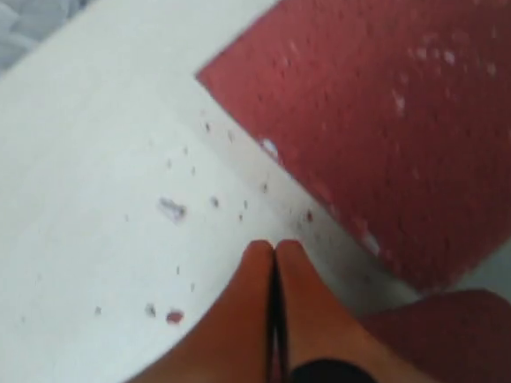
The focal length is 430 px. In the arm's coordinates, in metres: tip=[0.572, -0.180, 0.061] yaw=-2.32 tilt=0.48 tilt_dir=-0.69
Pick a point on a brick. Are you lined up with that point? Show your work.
Brick: at (403, 100)
Where the gripper would land: (277, 250)
Error right in the picture ≈ 0.045 m
Error up in the picture ≈ 0.057 m
Picture right, in the arm's axes = (cos(yaw), sin(yaw)) = (cos(-2.32), sin(-2.32)) = (-0.681, -0.732)
Picture up, in the arm's axes = (-sin(yaw), cos(yaw)) = (0.732, -0.681)
Move = error right × picture right + error up × picture up = 0.045 × (-0.681, -0.732) + 0.057 × (0.732, -0.681) = (0.011, -0.072) m
Target = tip + move = (0.572, -0.180) + (0.011, -0.072) = (0.583, -0.252) m
Distance to move = √(0.011² + (-0.072)²) = 0.073 m
Lined up (within 0.02 m)? 0.073 ≥ 0.02, so no
